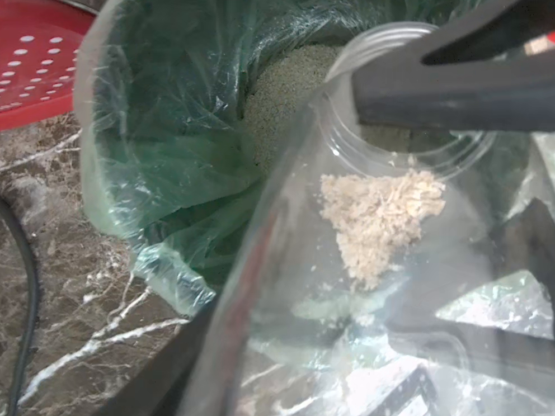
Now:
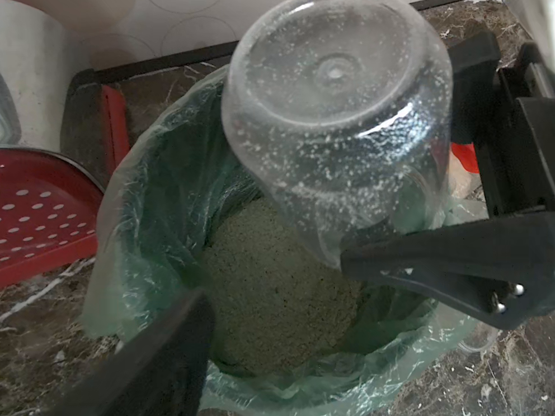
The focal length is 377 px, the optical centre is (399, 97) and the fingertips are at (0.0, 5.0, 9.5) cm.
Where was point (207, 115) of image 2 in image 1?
out of view
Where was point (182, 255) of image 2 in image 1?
[210, 122]
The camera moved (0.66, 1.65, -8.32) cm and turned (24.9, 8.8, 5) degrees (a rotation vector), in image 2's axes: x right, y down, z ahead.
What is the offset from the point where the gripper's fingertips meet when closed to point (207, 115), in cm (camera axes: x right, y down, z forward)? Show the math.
Match in image 1: out of view, so can't triangulate
Depth ≈ 25.4 cm
Right of the camera = (x − centre x) × depth / focal length = (207 − 399) × 25.4 / 377 = -12.9 cm
Down from the camera = (y − centre y) × depth / focal length = (115 − 97) × 25.4 / 377 = 1.2 cm
From the fingertips = (right, down, depth) − fingertips = (-12.9, 1.2, 25.4) − (0.0, 5.0, 9.5) = (-12.9, -3.8, 15.9) cm
Would closing now pinch that exact spot? no
